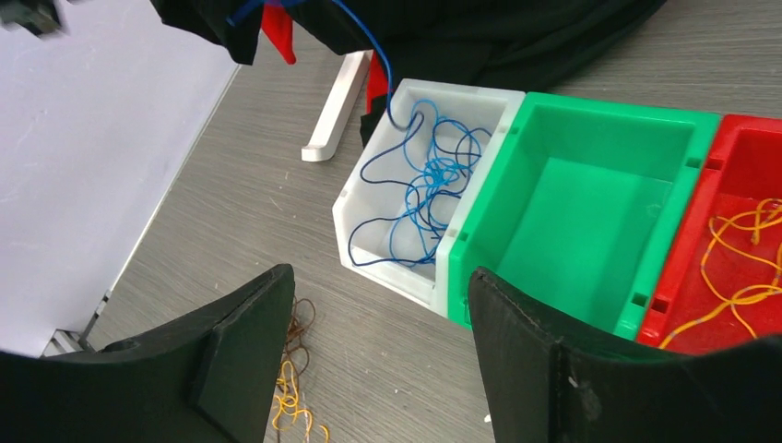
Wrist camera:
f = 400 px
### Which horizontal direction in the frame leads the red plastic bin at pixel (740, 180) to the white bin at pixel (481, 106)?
left

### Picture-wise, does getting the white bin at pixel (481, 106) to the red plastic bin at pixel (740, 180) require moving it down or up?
down

